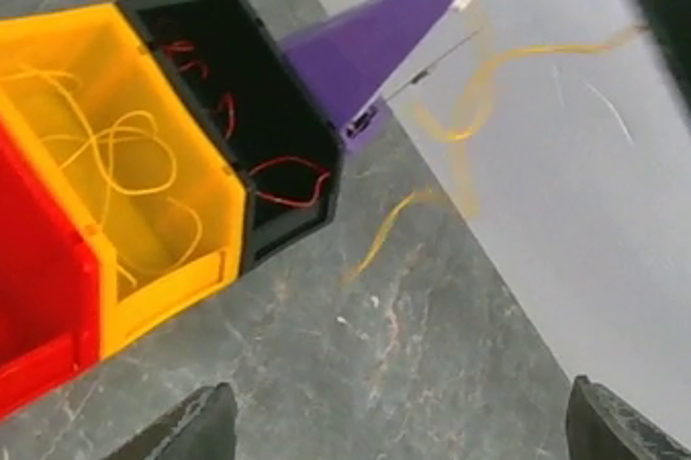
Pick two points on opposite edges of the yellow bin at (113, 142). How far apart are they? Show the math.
Real span ≈ 18.4 cm
Edge pixels: (45, 15), (189, 306)
Apparent span = sqrt((189 - 45)^2 + (306 - 15)^2) = 325 px
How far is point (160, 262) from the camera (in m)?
0.567
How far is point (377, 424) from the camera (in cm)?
65.5
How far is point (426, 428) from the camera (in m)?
0.694
